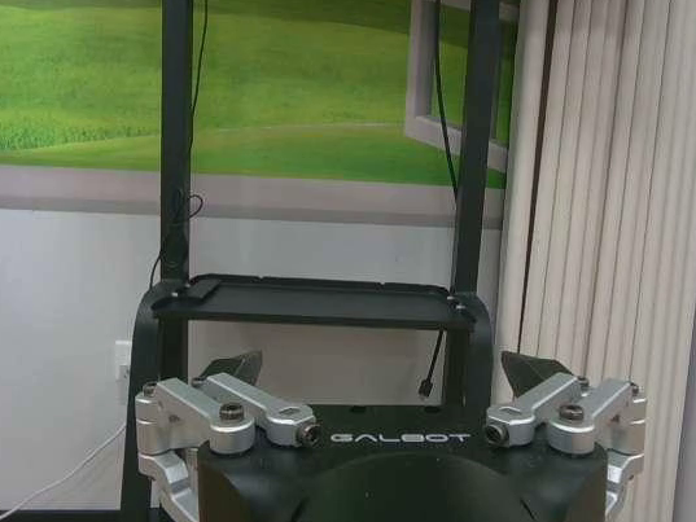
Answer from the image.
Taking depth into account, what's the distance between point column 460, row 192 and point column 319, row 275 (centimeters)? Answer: Roughly 33.1 centimeters.
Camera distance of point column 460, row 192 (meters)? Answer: 0.883 meters or so.
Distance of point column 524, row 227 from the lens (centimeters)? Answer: 90.3 centimeters or so.
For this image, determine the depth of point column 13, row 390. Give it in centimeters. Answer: Point column 13, row 390 sits about 103.3 centimeters away.
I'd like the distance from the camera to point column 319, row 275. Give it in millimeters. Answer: Point column 319, row 275 sits about 1032 millimeters away.
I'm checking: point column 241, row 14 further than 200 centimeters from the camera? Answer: No
